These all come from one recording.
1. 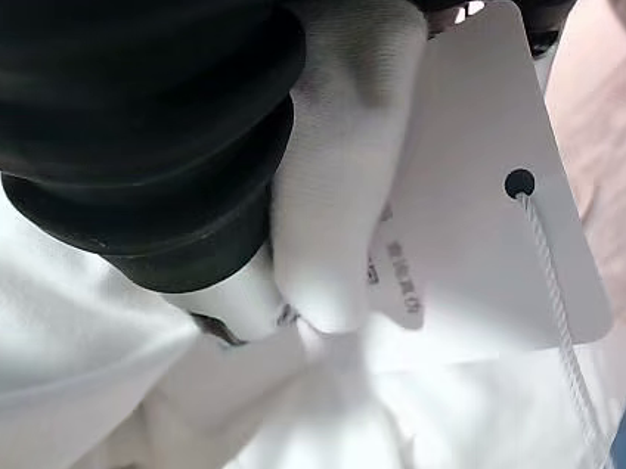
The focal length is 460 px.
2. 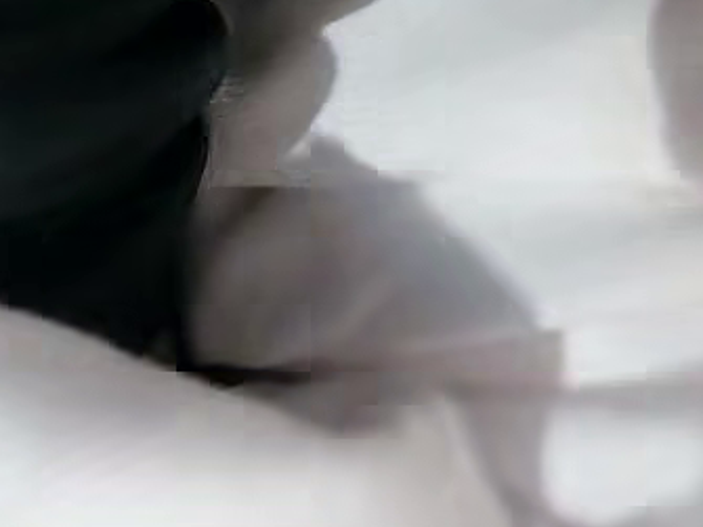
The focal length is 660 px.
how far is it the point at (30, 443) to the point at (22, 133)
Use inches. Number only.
0.9

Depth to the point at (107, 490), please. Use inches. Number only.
1.9

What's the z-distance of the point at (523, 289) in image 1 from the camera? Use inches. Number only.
3.7

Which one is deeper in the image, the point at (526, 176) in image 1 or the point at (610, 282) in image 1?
point at (610, 282) in image 1

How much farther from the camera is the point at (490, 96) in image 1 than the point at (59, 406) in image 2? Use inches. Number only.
1.5

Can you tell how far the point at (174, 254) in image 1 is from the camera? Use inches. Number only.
2.7

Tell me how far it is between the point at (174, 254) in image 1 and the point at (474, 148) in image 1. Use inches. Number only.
2.3

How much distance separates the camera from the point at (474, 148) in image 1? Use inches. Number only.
3.5

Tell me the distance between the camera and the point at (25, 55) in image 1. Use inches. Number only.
2.0

